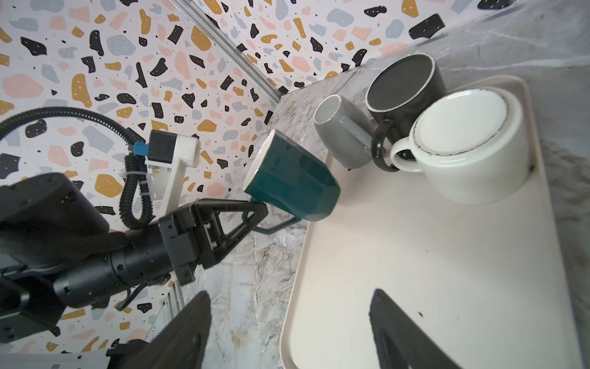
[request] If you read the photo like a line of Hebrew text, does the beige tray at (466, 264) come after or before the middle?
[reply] before
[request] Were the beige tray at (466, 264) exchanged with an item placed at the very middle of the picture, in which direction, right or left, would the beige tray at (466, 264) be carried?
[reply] left
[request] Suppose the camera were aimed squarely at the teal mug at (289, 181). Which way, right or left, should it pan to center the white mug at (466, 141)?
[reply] right
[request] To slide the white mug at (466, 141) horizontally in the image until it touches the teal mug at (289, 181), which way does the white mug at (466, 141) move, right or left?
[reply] left
